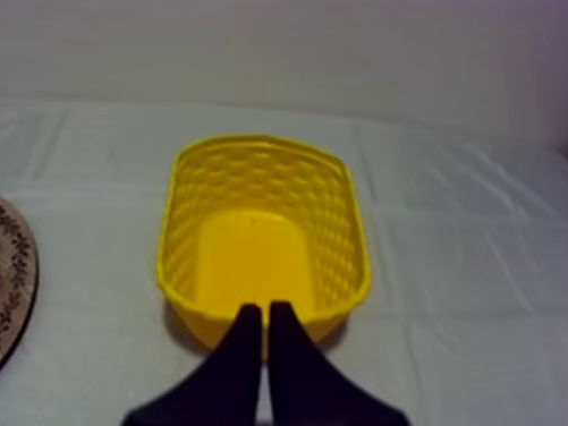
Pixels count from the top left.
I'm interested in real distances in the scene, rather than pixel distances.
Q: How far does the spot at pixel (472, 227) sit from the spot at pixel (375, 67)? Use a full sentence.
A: A straight line from the spot at pixel (375, 67) to the spot at pixel (472, 227) would be 10.8 inches long.
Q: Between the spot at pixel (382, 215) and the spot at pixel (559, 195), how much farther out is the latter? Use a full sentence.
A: Relative to the spot at pixel (382, 215), the spot at pixel (559, 195) is further back by 4.1 inches.
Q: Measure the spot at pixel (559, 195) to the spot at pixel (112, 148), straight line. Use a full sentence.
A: distance from the spot at pixel (559, 195) to the spot at pixel (112, 148) is roughly 27.9 inches
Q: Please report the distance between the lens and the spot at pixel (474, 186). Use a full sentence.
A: The distance between the lens and the spot at pixel (474, 186) is 24.5 inches.
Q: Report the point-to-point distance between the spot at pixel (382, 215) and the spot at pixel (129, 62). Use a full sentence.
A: The vector from the spot at pixel (382, 215) to the spot at pixel (129, 62) has a length of 16.4 inches.
